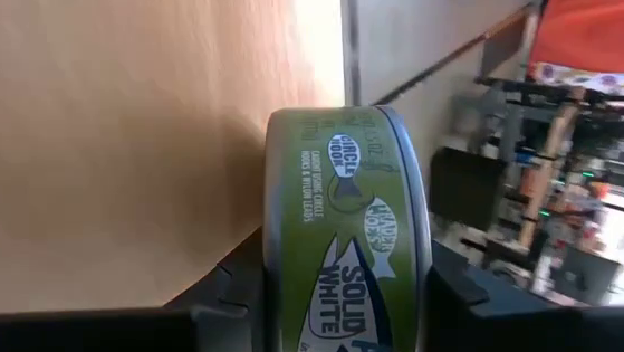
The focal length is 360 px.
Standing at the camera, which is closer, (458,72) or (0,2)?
(0,2)

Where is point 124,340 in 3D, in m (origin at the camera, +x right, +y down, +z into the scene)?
(-0.018, 0.015, 0.034)

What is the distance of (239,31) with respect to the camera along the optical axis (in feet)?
0.392

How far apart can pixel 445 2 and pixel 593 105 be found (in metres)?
1.762

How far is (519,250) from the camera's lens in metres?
3.967

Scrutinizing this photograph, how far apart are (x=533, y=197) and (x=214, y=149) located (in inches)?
142.93

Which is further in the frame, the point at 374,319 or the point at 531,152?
the point at 531,152

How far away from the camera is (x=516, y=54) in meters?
4.039

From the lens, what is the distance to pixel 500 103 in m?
3.123

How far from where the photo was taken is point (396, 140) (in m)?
0.090

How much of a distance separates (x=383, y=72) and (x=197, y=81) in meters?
2.116

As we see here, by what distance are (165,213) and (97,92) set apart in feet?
0.142

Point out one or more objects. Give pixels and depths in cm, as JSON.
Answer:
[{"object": "green label", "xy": [347, 249], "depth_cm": 7.5}]

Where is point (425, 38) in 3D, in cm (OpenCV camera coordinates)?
(74.2, -89.8, 236.7)

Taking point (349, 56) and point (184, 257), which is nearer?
point (184, 257)

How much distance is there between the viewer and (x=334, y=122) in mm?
94

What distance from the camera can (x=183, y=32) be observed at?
104 millimetres

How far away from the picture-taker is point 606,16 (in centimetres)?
336.6
